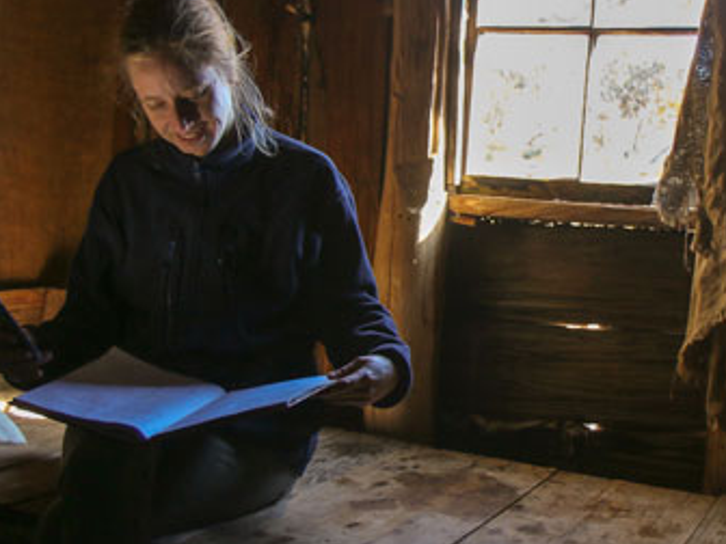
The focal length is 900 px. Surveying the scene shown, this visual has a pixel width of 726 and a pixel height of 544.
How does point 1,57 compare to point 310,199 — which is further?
point 1,57

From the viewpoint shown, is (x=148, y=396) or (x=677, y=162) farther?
(x=677, y=162)

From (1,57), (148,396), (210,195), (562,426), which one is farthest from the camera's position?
(1,57)

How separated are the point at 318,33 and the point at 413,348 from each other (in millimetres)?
1102

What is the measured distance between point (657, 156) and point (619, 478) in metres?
0.98

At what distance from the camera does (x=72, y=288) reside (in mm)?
2460

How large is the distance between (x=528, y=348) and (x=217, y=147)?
3.78 feet

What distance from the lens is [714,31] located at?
2292 mm

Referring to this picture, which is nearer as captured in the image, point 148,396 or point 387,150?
point 148,396

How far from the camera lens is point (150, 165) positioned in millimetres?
2396

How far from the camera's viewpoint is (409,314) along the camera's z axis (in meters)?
2.79

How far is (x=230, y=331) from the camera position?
2278mm

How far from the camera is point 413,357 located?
2779mm

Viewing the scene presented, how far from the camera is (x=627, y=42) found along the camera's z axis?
2648 millimetres

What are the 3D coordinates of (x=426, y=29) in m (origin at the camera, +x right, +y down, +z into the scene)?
(0.20, -0.74, 2.72)

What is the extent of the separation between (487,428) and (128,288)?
1175mm

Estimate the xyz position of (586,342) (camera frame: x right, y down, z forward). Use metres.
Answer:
(0.69, 0.22, 2.73)

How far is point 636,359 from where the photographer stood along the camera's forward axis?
266 cm

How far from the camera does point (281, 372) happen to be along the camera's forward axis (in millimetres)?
2302

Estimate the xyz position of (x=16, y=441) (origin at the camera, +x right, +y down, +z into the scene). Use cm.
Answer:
(-98, 48, 277)

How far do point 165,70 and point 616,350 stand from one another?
151cm

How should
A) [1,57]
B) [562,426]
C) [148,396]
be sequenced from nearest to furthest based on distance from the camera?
1. [148,396]
2. [562,426]
3. [1,57]

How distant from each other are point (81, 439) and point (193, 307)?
43 cm
